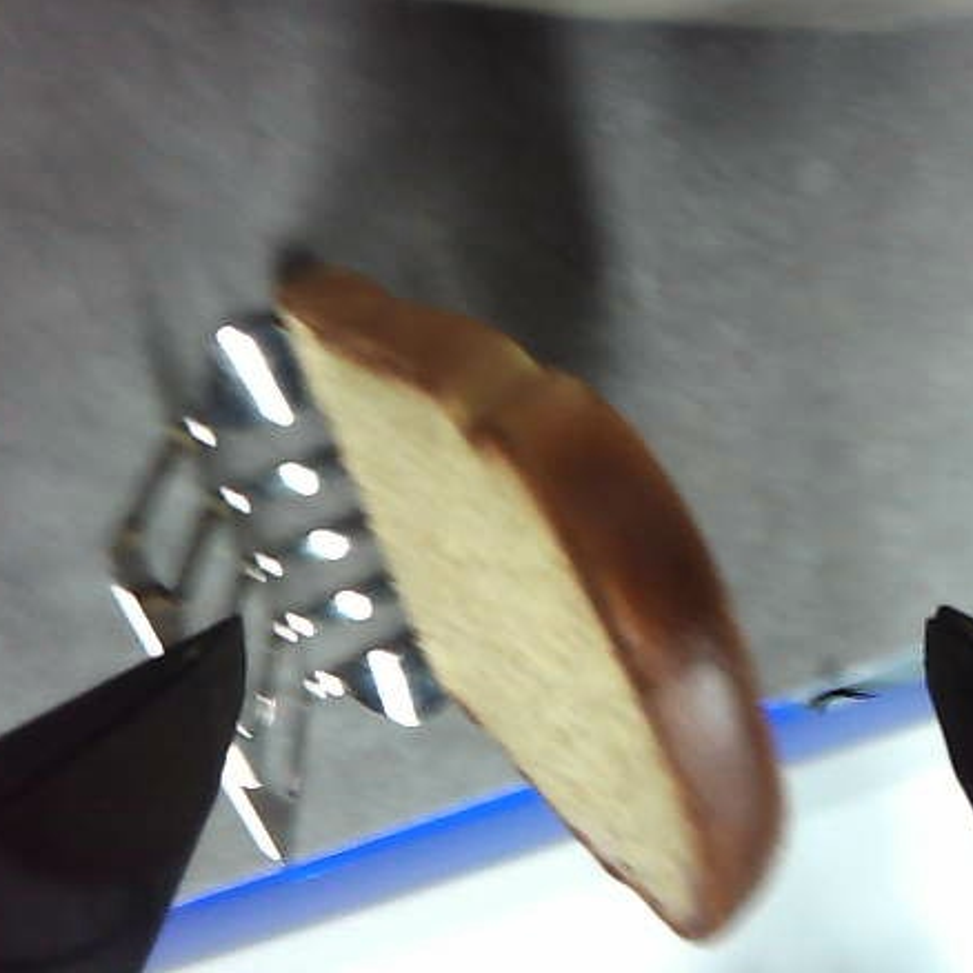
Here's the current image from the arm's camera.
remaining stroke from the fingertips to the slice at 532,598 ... 3 cm
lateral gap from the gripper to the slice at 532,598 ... 1 cm to the left
